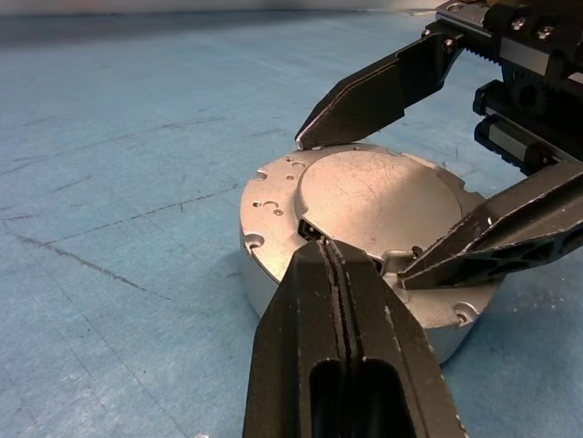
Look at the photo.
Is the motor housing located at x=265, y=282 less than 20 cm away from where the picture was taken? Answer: Yes.
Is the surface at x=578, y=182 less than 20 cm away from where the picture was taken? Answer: Yes.
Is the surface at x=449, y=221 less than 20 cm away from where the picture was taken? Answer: Yes.
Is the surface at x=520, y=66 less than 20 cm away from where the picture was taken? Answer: Yes.
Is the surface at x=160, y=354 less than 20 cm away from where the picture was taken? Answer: Yes.
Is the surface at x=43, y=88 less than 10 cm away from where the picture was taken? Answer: No.
